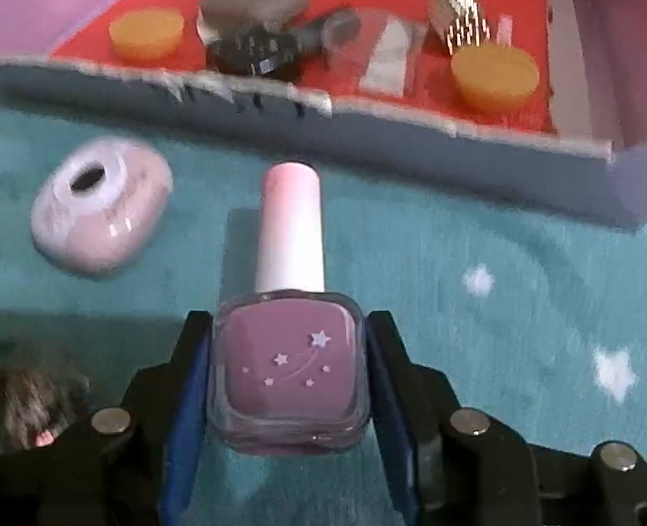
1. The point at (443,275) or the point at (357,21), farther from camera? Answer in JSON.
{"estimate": "point at (357,21)"}
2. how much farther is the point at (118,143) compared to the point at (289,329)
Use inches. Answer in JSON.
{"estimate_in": 2.1}
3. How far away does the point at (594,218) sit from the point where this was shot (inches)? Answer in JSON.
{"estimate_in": 6.4}
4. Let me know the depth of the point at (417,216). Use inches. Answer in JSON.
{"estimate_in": 6.8}
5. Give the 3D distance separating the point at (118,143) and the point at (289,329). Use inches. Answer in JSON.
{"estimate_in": 4.0}
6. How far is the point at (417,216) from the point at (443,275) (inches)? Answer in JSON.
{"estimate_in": 1.0}
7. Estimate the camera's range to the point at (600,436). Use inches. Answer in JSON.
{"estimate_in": 4.9}
